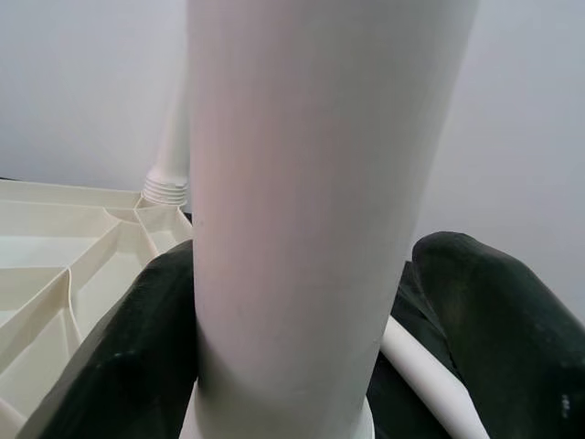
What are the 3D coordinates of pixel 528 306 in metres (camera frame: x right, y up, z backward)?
(0.040, -0.016, -0.063)

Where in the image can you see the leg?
(311, 184)

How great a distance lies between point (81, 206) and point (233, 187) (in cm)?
37.7

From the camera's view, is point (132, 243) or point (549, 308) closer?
point (549, 308)

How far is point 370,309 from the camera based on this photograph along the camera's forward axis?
6.3cm

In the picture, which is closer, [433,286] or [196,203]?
[196,203]

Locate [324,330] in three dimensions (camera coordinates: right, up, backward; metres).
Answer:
(0.005, -0.019, -0.060)

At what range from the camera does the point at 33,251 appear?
358 millimetres

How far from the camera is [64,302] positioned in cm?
28.5

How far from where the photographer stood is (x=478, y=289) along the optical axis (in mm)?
72

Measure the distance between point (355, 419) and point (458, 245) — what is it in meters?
0.044

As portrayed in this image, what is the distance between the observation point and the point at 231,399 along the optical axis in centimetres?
6.8

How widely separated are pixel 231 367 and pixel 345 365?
2.0 centimetres

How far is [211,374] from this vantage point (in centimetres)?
6.9

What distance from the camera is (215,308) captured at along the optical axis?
63 millimetres

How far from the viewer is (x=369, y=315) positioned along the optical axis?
63mm

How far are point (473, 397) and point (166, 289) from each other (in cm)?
6.2

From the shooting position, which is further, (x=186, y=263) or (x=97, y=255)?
(x=97, y=255)
